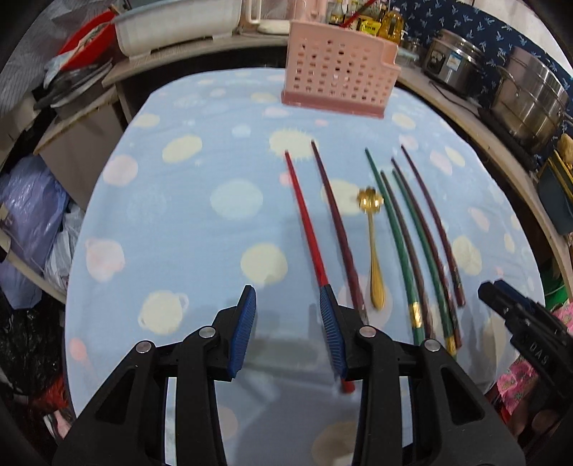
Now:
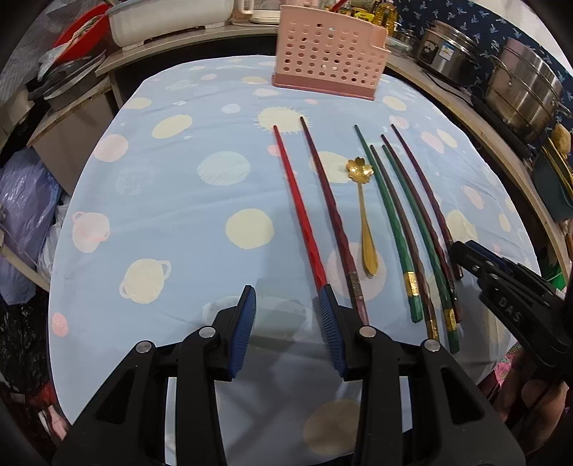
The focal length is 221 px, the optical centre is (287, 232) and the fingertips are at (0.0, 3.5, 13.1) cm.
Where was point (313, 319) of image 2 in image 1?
[323, 352]
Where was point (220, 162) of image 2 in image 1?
[232, 191]
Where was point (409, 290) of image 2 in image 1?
[413, 321]
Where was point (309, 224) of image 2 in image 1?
[320, 258]
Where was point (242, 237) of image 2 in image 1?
[258, 274]
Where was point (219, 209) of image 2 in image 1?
[233, 244]
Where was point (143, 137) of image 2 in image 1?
[153, 160]
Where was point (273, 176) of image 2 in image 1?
[285, 208]
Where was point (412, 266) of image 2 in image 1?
[417, 296]
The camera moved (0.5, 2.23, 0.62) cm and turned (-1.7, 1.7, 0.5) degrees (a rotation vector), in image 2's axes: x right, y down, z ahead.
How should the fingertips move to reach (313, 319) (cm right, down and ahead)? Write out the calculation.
In image 1: (323, 352)
Lens distortion: too large to triangulate
Depth ~ 13.4 cm
Right of the camera ~ 1.7 cm
Down from the camera ~ 5.6 cm
From the fingertips = (right, down, depth) - fingertips = (1.7, 5.6, 13.4) - (0.0, 3.5, 13.1) = (1.7, 2.1, 0.3) cm
Is that point where the fingertips would close? no
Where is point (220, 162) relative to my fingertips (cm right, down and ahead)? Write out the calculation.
In image 1: (232, 191)
Lens distortion: too large to triangulate
Depth ~ 19.6 cm
Right of the camera ~ -6.4 cm
Down from the camera ~ -6.7 cm
From the fingertips = (right, down, depth) - fingertips = (-6.4, -6.7, 19.6) - (0.0, 3.5, 13.1) = (-6.4, -10.2, 6.5) cm
Is that point where the fingertips would close? no
